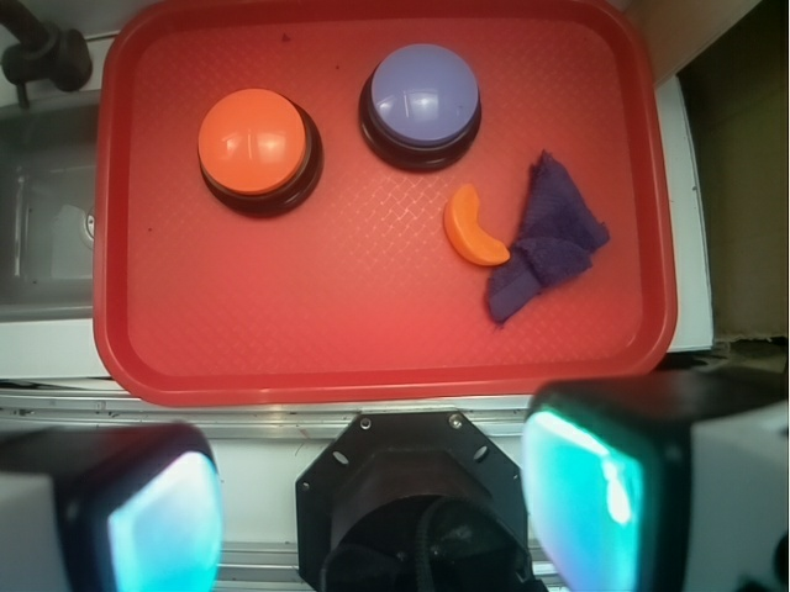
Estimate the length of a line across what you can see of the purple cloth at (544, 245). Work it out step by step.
True span ≈ 5.5 cm
Opposite edges: (516, 235), (592, 264)
Apparent span = √((592 − 516)² + (264 − 235)²) = 81 px
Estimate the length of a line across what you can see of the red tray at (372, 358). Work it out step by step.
True span ≈ 41.4 cm
Opposite edges: (96, 202), (667, 202)
Apparent span = 667 − 96 = 571 px
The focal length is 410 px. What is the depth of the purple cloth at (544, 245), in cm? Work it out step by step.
Distance from the camera = focal length × true span ÷ apparent span = 410 × 5.5 ÷ 81 = 27.8 cm
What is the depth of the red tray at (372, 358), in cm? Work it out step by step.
Distance from the camera = focal length × true span ÷ apparent span = 410 × 41.4 ÷ 571 = 29.7 cm
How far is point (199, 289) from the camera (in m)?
0.287
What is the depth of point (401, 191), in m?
0.291
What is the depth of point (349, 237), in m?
0.289
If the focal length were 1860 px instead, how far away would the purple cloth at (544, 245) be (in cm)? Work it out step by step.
Distance from the camera = focal length × true span ÷ apparent span = 1860 × 5.5 ÷ 81 = 126.3 cm
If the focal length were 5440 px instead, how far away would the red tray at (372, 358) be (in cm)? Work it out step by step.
Distance from the camera = focal length × true span ÷ apparent span = 5440 × 41.4 ÷ 571 = 394.4 cm
